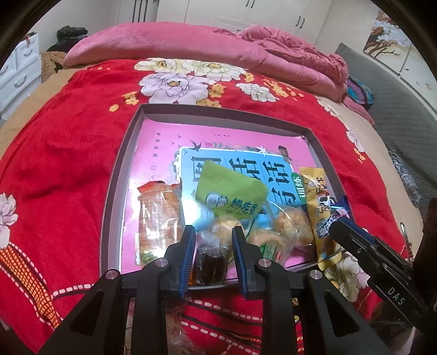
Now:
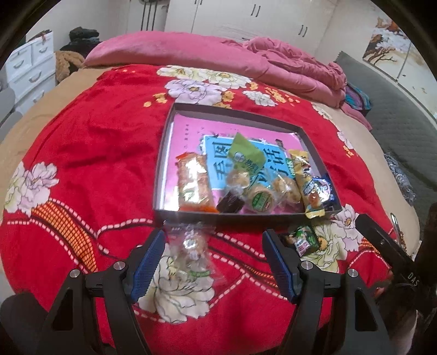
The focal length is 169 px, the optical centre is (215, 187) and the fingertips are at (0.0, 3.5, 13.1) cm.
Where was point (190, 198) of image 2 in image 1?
[153, 255]
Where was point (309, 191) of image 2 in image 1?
[325, 233]
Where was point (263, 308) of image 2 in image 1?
out of view
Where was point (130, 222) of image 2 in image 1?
[82, 287]
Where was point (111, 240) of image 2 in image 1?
[65, 308]
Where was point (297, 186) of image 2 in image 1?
[308, 221]
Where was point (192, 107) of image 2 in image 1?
[167, 108]
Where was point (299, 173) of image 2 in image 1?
[313, 204]
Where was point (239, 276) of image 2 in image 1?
[225, 347]
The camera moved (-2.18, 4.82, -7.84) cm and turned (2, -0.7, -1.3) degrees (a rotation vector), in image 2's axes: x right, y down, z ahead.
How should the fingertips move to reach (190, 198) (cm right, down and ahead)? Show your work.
Match in image 1: (153, 255)
Lens distortion: too large to triangulate
Depth by eye ~ 19.4 cm
Right of the camera = (x - centre x) * depth / focal length = (190 - 215) * 19.4 / 169 = -2.9 cm
Down from the camera = (y - centre y) * depth / focal length = (198 - 187) * 19.4 / 169 = 1.3 cm
From the fingertips = (right, down, depth) - fingertips = (-2.9, 1.3, 19.4) - (0.0, 3.5, 13.1) = (-2.9, -2.2, 6.3) cm
Between the fingers? no
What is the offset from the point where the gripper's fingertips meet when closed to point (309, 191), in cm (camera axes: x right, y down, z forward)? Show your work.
Match in image 1: (325, 233)
Lens distortion: too large to triangulate
Depth by eye ~ 21.7 cm
Right of the camera ~ 13.6 cm
Down from the camera ~ 0.7 cm
From the fingertips = (right, down, depth) - fingertips = (13.6, 0.7, 21.7) - (0.0, 3.5, 13.1) = (13.6, -2.8, 8.6) cm
Between the fingers? no
